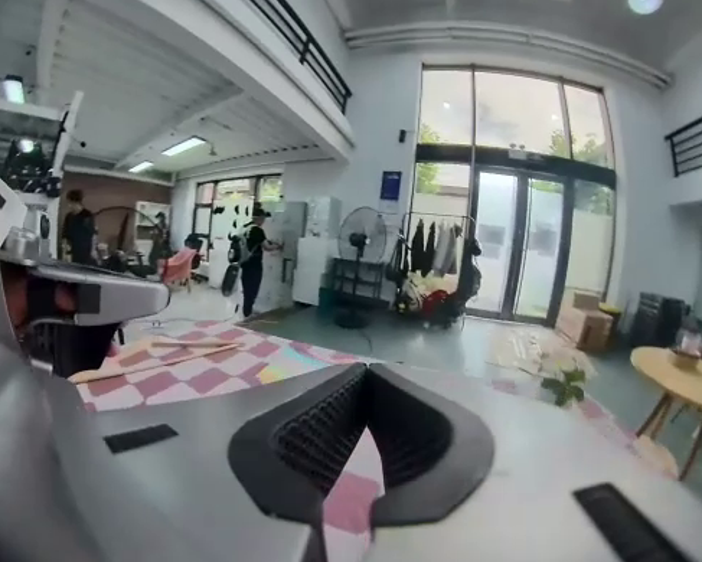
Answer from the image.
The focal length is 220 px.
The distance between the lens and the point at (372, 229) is 264 centimetres.
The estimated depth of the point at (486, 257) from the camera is 298 centimetres.
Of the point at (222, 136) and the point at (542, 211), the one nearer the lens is the point at (542, 211).
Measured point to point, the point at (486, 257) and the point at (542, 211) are 119 centimetres apart.
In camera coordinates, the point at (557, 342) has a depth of 213 centimetres.
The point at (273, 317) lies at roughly 293 centimetres from the camera.
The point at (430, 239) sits 286 centimetres from the camera.
